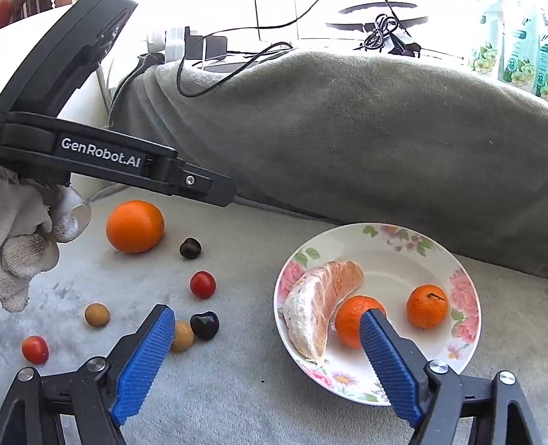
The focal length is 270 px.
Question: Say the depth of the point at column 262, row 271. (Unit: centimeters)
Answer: 27.2 cm.

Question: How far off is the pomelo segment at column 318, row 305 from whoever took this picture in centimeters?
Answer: 18.5 cm.

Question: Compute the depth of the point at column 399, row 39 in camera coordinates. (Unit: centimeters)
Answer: 22.8 cm.

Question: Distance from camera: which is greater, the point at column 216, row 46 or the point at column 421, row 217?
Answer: The point at column 216, row 46.

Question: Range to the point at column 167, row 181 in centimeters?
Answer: 11.1 cm.

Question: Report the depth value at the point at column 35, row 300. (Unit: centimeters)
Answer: 24.3 cm.

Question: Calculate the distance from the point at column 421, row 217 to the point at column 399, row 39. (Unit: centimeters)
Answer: 20.3 cm.

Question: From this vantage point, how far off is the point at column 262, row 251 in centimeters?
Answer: 29.4 cm.

